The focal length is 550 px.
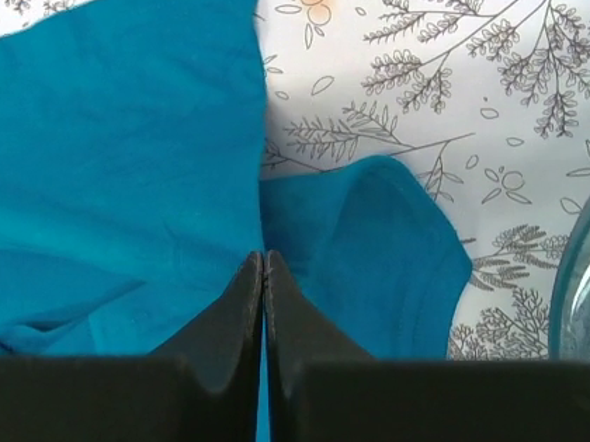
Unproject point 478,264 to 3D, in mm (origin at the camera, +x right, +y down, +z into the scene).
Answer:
(77, 18, 238)

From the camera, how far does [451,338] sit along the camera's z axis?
249mm

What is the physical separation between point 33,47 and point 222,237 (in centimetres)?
13.6

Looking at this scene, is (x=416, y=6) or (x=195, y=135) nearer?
(x=416, y=6)

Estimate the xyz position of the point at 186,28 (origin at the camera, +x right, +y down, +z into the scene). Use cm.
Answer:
(-4.9, -8.6, 24.0)

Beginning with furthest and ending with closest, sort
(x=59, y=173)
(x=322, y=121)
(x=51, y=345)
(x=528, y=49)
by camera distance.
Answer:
(x=51, y=345), (x=59, y=173), (x=322, y=121), (x=528, y=49)

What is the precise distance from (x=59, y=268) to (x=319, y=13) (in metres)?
0.18

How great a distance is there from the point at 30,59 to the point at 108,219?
3.53 inches

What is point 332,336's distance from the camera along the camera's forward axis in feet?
0.30

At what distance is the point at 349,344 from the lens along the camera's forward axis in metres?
0.09

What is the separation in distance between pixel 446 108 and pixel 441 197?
3.7 cm

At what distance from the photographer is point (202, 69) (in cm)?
24.1

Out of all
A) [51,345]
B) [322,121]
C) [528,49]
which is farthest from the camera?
[51,345]

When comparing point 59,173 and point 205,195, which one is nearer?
point 205,195

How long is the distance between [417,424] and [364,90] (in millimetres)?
211

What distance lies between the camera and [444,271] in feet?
0.77

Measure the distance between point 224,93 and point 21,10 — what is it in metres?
0.11

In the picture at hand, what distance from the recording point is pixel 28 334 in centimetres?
29.2

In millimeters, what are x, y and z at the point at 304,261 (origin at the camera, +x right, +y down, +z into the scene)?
(4, 17, 236)

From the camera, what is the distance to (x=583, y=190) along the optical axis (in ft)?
0.73

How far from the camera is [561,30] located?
0.21 meters

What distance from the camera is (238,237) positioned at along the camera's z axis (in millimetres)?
237
